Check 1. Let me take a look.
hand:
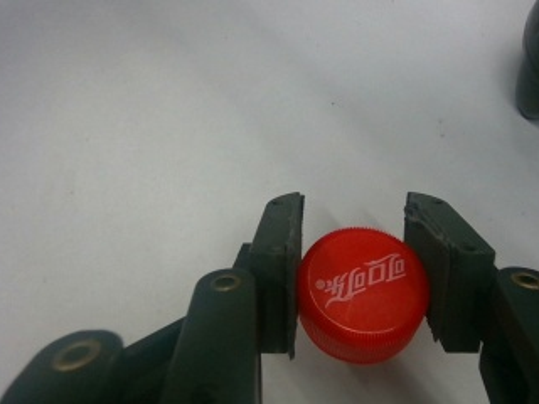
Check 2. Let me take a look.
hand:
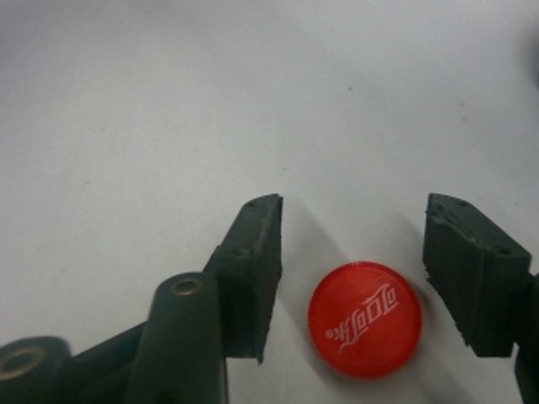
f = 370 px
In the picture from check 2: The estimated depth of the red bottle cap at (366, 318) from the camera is 3.8 in.
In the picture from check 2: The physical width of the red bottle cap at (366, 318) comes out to 1.2 in.
